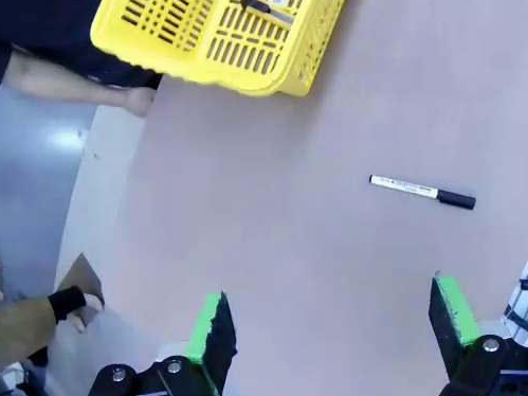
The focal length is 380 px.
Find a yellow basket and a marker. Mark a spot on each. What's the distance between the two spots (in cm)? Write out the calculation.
Yellow basket: pixel (173, 18), depth ≈ 47.2 cm
Marker: pixel (450, 198), depth ≈ 45.4 cm
Offset across the image ≈ 43.5 cm
Depth offset = 47.2 - 45.4 = 1.8 cm
Distance = √(offset across the image² + depth offset²) = √(43.5² + 1.8²) = 43.5 cm
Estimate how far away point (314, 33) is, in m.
0.401
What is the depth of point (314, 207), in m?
0.505
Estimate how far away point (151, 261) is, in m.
0.571
